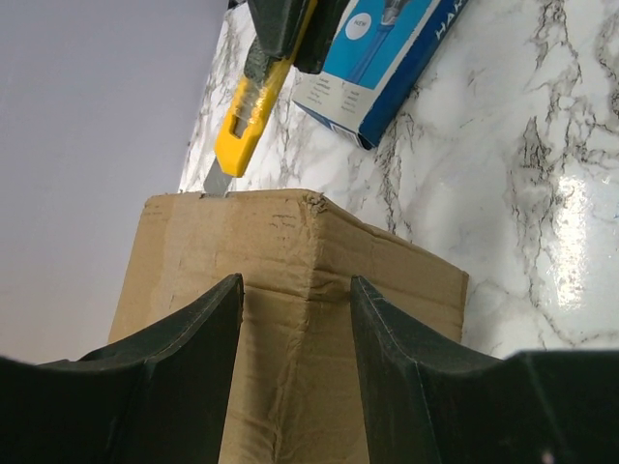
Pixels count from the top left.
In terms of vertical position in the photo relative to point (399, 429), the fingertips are further up.
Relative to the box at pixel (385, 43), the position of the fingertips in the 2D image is lower.
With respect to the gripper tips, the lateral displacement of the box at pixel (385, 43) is 0.075 m to the right.
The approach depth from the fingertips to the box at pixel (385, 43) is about 0.282 m.
